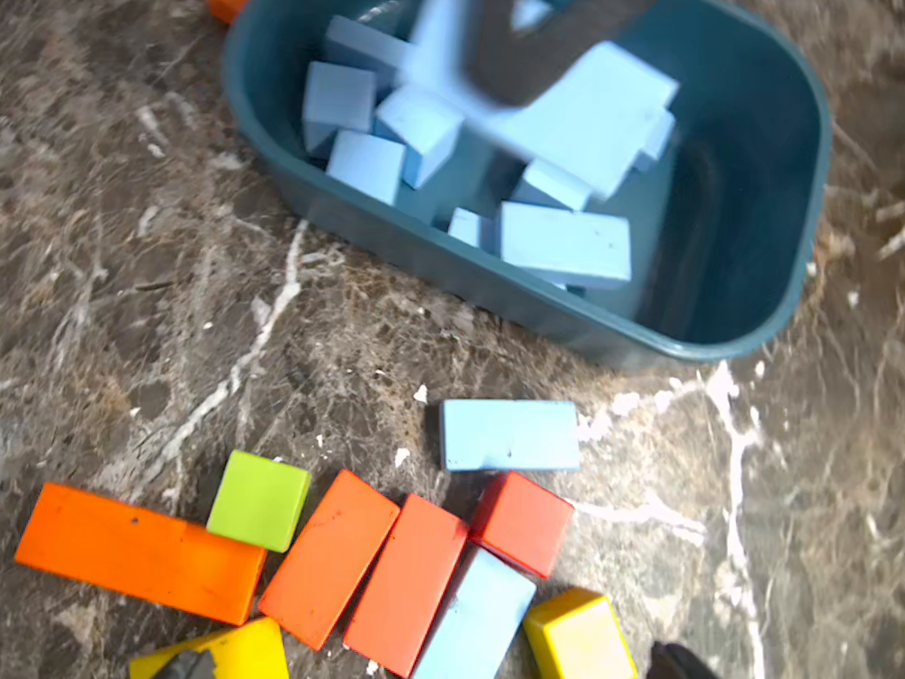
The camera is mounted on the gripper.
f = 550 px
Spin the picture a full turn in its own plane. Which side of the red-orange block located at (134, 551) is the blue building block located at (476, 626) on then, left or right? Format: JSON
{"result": "right"}

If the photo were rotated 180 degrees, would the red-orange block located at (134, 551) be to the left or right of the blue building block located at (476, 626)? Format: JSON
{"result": "right"}

